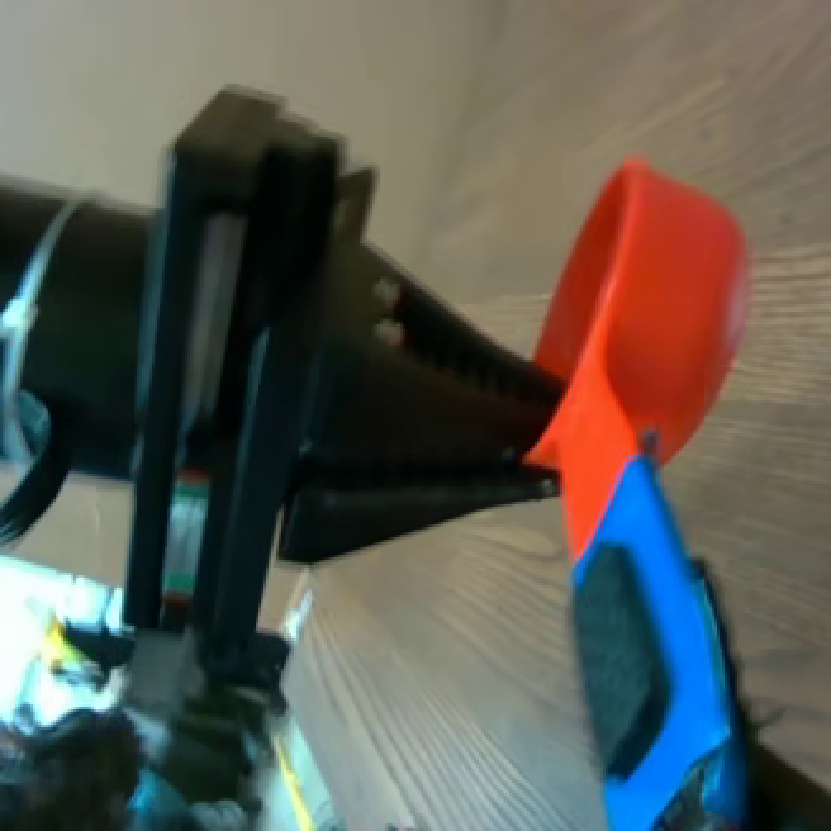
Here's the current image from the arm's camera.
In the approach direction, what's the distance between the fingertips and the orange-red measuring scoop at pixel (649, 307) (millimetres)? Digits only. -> 72
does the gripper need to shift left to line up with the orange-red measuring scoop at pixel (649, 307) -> nope
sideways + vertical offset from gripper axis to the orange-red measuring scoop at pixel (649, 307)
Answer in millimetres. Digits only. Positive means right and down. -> (41, -34)
